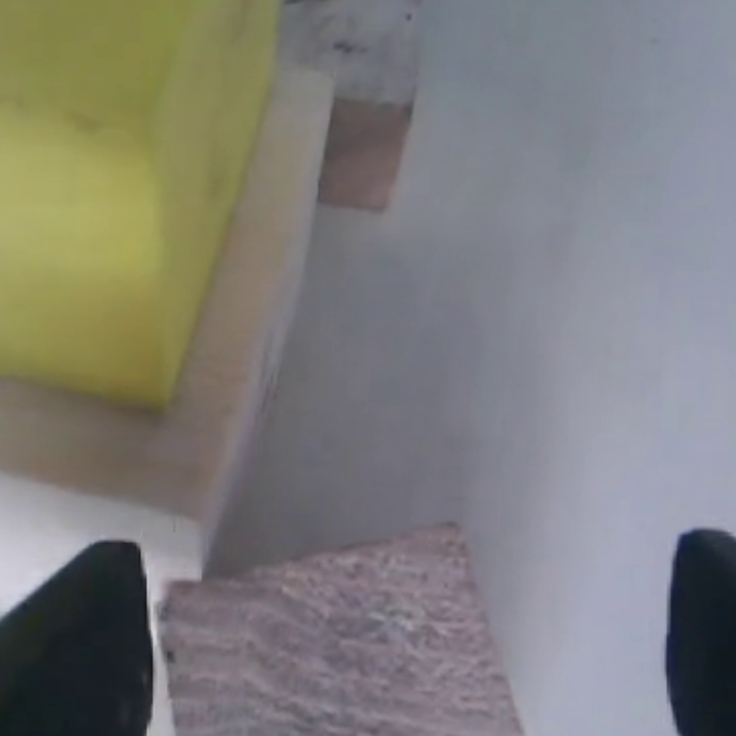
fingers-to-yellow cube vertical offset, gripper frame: 6.4 centimeters up
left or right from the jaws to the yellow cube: left
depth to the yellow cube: 8.0 centimeters
